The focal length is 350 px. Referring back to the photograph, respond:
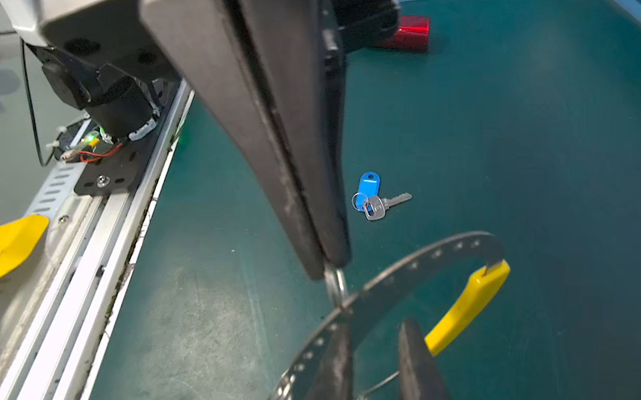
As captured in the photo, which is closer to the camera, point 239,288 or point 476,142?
point 239,288

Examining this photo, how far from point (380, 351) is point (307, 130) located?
258 mm

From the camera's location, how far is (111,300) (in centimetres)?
38.9

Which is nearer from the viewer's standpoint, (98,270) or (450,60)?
(98,270)

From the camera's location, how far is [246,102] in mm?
88

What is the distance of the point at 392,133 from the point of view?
0.43 metres

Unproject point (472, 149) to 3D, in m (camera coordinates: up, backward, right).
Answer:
(0.057, -0.398, 0.184)

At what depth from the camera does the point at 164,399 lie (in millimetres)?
319

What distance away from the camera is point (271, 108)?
9.0cm

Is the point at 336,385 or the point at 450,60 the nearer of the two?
the point at 336,385

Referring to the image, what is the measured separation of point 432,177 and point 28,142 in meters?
0.55

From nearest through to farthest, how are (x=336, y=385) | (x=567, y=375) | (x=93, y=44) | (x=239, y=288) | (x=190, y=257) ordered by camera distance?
(x=336, y=385) → (x=93, y=44) → (x=567, y=375) → (x=239, y=288) → (x=190, y=257)

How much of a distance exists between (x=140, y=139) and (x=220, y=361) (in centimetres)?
30.0

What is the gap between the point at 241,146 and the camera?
92 millimetres

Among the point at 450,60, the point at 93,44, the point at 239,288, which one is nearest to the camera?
the point at 93,44

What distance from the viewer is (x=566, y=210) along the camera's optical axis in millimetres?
334

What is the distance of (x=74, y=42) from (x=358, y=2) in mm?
84

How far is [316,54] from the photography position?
0.08 meters

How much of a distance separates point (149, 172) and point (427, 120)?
0.35m

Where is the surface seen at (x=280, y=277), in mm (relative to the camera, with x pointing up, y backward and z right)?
(-66, -356, -35)

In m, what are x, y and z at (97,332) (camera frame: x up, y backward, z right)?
(-0.108, -0.371, -0.200)

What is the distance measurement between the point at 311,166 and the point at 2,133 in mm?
645

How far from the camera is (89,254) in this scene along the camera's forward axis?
0.41 meters
